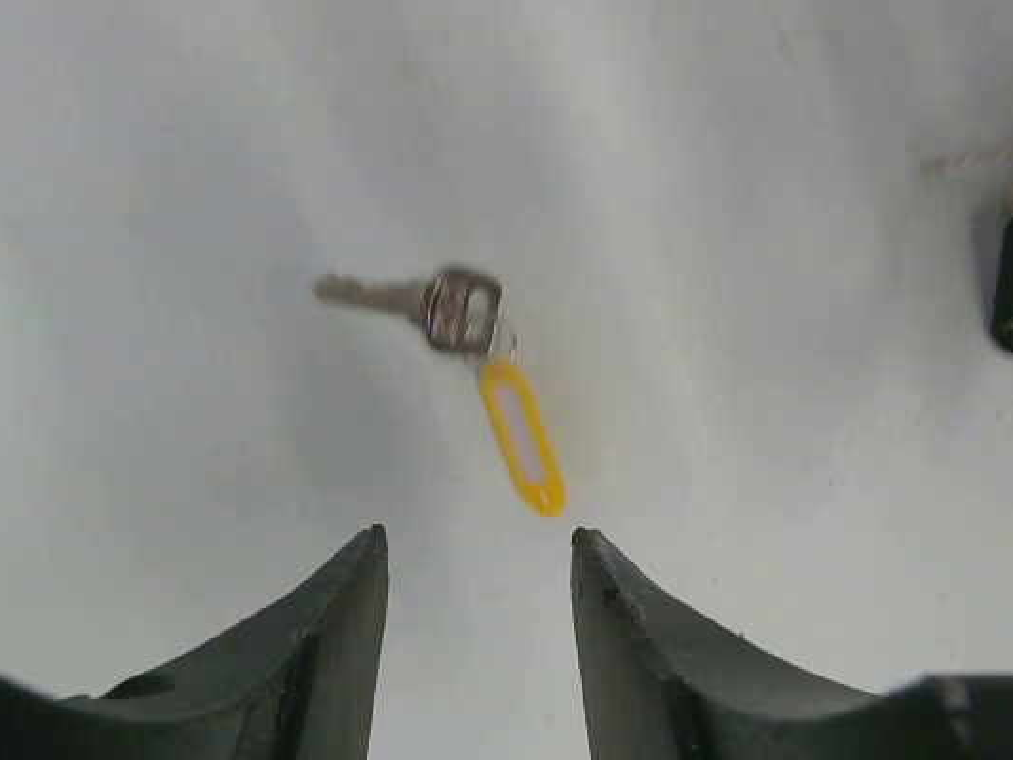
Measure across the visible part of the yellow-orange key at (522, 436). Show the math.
Real size ≈ 5.1 cm
Edge pixels: (494, 358), (550, 515)
Apparent size = √((550 - 494)² + (515 - 358)²) = 167 px
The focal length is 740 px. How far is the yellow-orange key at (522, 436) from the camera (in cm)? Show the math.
Depth = focal length · real size / apparent size = 740 · 5.1 / 167 = 22.6 cm
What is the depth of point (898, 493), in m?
0.227
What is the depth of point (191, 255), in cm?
20.9
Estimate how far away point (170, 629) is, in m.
0.234
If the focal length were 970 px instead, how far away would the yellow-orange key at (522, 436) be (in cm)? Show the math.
Depth = focal length · real size / apparent size = 970 · 5.1 / 167 = 29.6 cm
